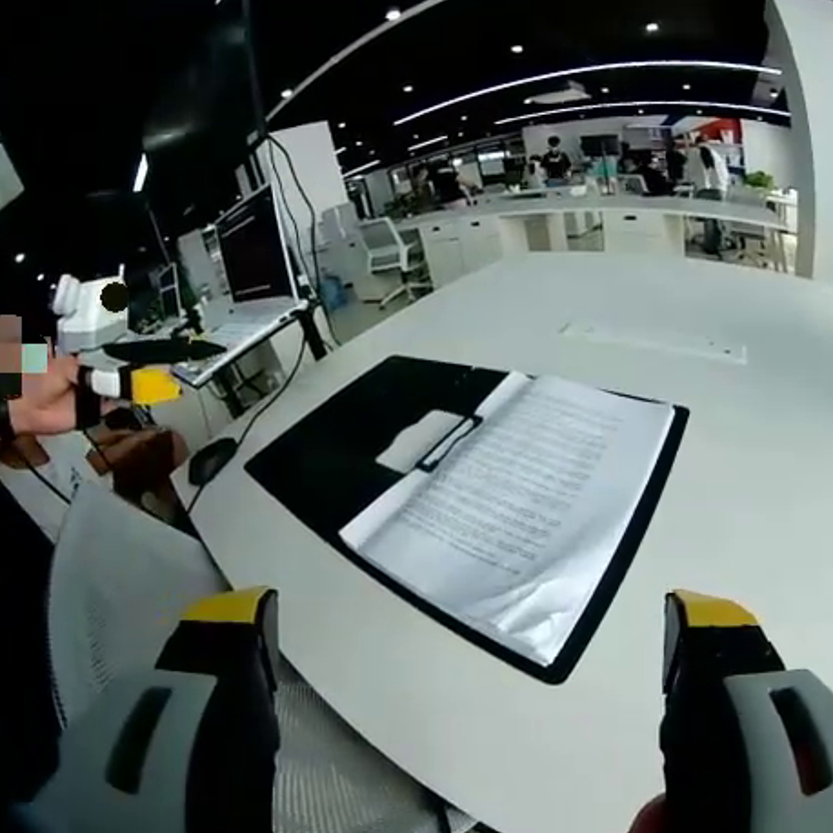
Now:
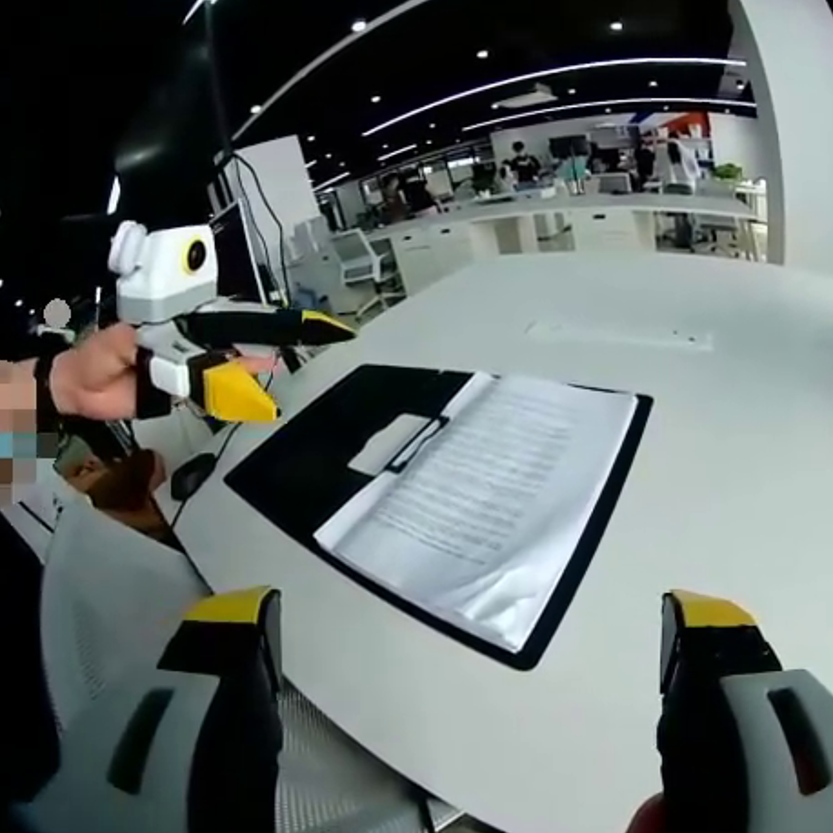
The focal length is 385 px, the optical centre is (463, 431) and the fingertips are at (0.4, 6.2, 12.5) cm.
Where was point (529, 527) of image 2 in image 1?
[564, 537]
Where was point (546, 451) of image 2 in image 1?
[583, 460]
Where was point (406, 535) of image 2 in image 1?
[436, 539]
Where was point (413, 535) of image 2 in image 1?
[444, 539]
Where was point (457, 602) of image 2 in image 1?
[489, 613]
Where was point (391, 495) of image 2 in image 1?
[422, 496]
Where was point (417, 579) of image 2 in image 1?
[447, 585]
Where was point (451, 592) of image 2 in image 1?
[484, 601]
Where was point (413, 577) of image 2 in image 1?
[443, 583]
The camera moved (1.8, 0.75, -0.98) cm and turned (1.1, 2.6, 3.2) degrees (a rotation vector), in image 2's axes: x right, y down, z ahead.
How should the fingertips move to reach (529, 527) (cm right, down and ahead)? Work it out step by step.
Match in image 1: (564, 537)
Lens distortion: too large to triangulate
Depth ≈ 28.7 cm
Right of the camera ≈ 5.1 cm
Down from the camera ≈ 7.4 cm
Offset = (right, down, depth) - fingertips = (5.1, 7.4, 28.7) - (0.4, 6.2, 12.5) = (4.7, 1.2, 16.2) cm
If I closed now, would that point be between the fingertips? no
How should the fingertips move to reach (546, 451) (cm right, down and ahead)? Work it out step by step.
Match in image 1: (583, 460)
Lens distortion: too large to triangulate
Depth ≈ 35.6 cm
Right of the camera = (x - centre x) × depth / focal length = (546 - 463) × 35.6 / 385 = 7.7 cm
Down from the camera = (y - centre y) × depth / focal length = (451 - 431) × 35.6 / 385 = 1.8 cm
Offset = (right, down, depth) - fingertips = (7.7, 1.8, 35.6) - (0.4, 6.2, 12.5) = (7.3, -4.4, 23.1) cm
If I closed now, would that point be between the fingertips? no
